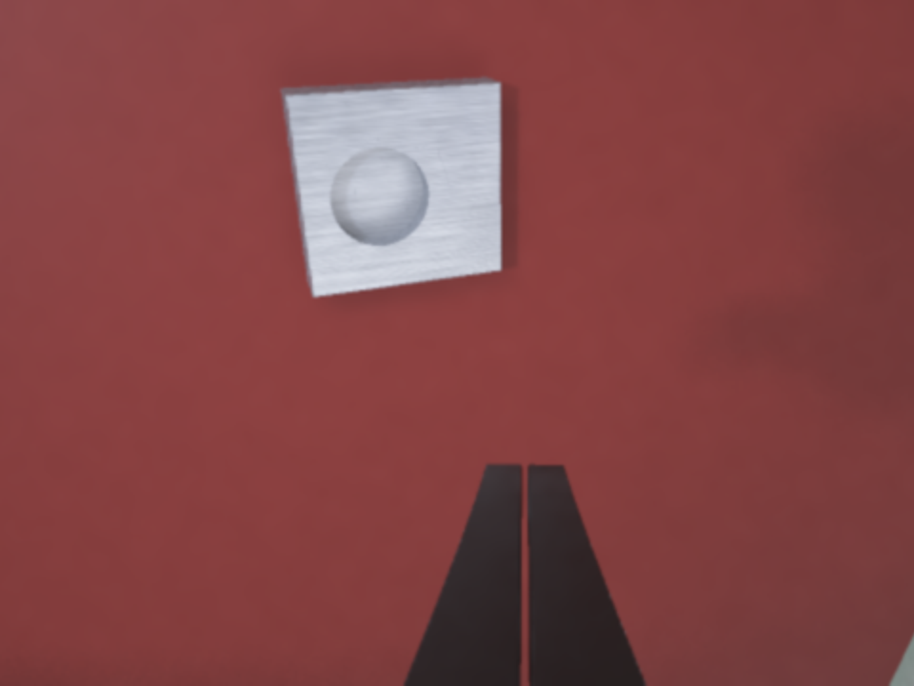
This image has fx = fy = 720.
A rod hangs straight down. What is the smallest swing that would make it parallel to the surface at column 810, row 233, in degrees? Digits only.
90
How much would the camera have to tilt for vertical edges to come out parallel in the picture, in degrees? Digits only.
58
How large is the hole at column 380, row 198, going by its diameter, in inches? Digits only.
1.4
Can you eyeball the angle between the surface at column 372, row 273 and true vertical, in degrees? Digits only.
90
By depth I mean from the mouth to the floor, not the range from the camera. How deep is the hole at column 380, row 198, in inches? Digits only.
0.4
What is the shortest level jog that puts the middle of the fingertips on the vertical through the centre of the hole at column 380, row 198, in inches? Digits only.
0.5
